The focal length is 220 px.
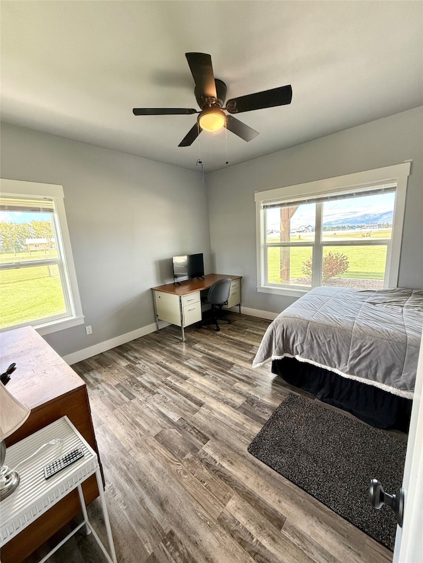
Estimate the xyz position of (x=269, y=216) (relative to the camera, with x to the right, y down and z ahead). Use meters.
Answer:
(0.98, -1.08, 3.66)

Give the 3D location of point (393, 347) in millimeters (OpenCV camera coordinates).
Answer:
(1315, 477, 1586)

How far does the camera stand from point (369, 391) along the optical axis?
5.65 ft

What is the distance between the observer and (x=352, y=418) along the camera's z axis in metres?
1.77

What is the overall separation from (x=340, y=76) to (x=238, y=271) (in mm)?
2859

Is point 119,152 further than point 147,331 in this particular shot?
No

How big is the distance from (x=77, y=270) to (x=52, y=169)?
45.0 inches

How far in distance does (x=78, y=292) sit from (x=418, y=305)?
3650 mm

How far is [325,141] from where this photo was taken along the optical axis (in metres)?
2.86

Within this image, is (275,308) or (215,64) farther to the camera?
(275,308)

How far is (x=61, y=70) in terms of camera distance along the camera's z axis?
154 cm

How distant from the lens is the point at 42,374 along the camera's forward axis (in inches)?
48.0

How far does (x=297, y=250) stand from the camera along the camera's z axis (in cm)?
345

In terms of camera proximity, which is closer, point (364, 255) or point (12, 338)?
point (12, 338)

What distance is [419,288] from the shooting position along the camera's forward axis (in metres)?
2.54

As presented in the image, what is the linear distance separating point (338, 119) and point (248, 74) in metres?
1.35

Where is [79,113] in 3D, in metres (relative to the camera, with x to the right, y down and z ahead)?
(-1.24, -1.58, 2.06)

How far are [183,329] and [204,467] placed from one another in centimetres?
188

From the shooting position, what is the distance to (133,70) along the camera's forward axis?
1582 mm

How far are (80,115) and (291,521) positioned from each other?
3431 millimetres

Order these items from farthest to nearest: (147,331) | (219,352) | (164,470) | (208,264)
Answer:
(208,264) > (147,331) > (219,352) > (164,470)

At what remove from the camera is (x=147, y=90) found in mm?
1788

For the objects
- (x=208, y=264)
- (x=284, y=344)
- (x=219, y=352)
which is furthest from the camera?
(x=208, y=264)
